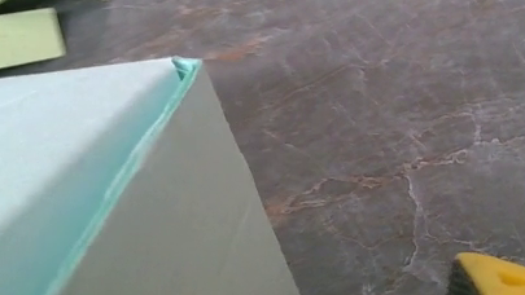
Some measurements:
What lateral correction lines the TCP up with the paper box seen at x=81, y=281?
left: 2.4 cm
Depth estimate for the paper box seen at x=81, y=281, please.
4.8 cm
